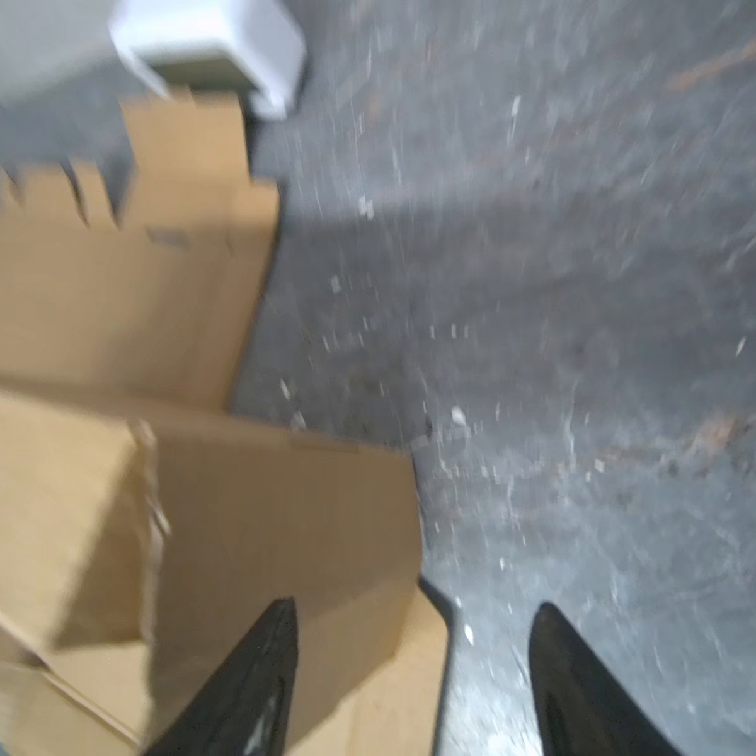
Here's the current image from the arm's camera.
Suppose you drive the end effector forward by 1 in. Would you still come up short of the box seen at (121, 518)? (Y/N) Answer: N
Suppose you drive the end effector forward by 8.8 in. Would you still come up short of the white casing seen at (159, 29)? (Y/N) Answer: Y
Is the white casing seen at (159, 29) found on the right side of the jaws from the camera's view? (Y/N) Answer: N
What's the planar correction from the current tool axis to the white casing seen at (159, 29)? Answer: The gripper should go 6.6 in left and 6.2 in up.
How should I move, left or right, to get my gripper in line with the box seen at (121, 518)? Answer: For the box seen at (121, 518), it's left.
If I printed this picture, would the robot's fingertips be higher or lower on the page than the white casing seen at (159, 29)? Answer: In the picture, the robot's fingertips appear lower than the white casing seen at (159, 29).
